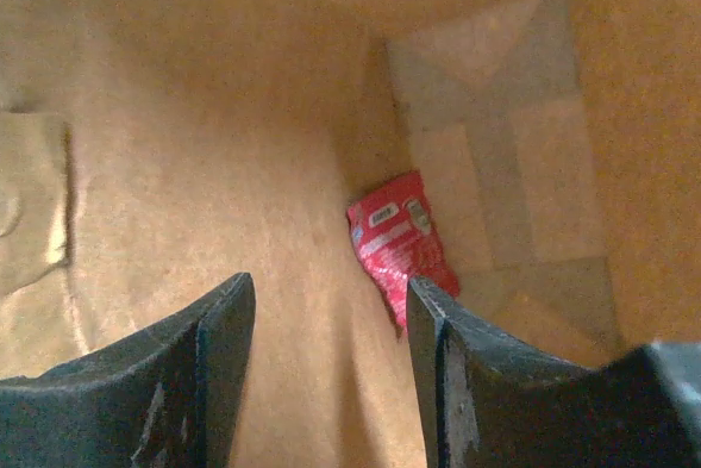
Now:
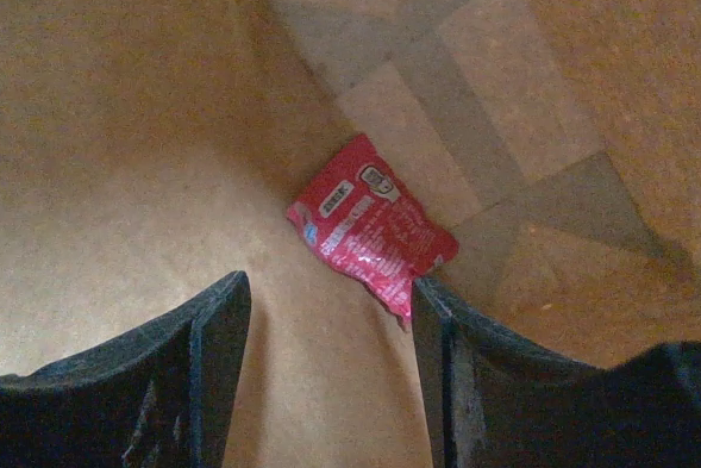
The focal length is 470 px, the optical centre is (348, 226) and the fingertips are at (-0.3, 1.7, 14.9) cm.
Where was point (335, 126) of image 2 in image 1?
[400, 157]
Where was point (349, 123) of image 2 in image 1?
[411, 158]
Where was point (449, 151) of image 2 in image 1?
[481, 212]
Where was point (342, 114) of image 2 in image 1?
[408, 149]
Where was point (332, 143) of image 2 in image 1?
[393, 169]
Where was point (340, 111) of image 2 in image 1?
[408, 146]
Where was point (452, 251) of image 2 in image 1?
[455, 293]
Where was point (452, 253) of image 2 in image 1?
[455, 294]
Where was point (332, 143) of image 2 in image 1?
[393, 169]
